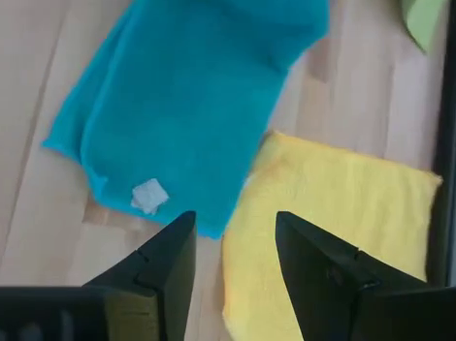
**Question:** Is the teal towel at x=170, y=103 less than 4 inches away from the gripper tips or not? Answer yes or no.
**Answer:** No.

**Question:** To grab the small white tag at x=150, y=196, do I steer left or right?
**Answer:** The small white tag at x=150, y=196? left.

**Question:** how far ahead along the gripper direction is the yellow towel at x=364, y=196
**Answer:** Roughly 21.8 centimetres.

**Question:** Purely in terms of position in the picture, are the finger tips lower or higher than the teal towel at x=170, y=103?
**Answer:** In the picture, the finger tips appear lower than the teal towel at x=170, y=103.

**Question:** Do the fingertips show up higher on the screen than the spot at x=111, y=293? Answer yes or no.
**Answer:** Yes.

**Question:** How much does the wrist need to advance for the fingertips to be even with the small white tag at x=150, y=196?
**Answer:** The small white tag at x=150, y=196: 12.1 centimetres.

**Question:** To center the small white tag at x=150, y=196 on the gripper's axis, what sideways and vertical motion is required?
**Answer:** Move 5.3 centimetres to the left and 4.8 centimetres down.

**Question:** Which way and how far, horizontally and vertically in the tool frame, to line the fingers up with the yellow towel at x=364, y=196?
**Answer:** To center the yellow towel at x=364, y=196 on the tool axis, the gripper moves 16.3 centimetres to the right and 9.4 centimetres down.

